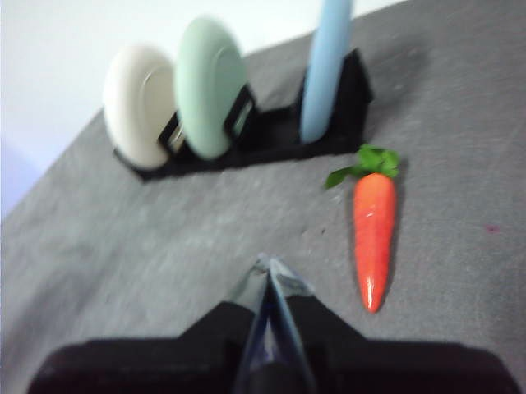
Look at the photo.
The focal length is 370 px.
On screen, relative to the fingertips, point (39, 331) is lower.
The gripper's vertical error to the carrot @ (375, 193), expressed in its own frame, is 5.8cm down.
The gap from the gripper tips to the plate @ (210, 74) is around 36.8cm.
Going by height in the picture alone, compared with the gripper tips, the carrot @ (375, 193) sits higher.
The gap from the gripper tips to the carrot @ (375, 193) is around 25.6cm.
